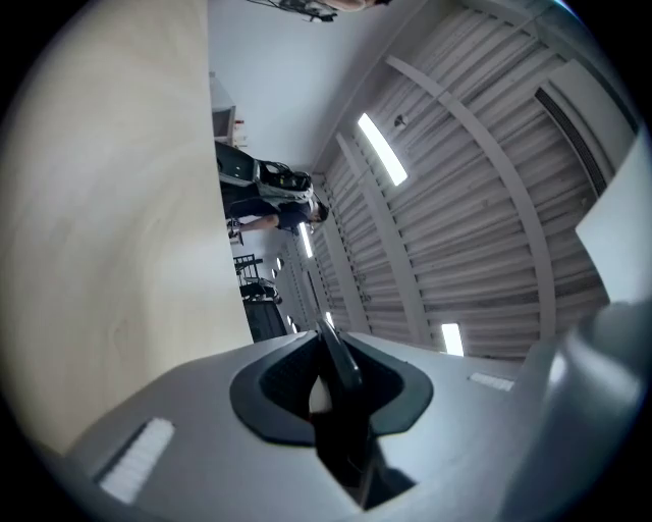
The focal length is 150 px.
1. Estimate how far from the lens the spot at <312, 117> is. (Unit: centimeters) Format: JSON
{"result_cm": 231.8}
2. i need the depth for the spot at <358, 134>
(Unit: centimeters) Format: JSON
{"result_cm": 266.5}
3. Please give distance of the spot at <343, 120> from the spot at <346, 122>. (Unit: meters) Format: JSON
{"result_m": 0.096}
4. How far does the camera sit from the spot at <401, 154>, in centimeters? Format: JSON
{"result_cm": 199.9}
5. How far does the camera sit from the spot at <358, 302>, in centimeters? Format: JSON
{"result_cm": 357.6}
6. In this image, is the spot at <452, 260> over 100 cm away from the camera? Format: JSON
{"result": true}
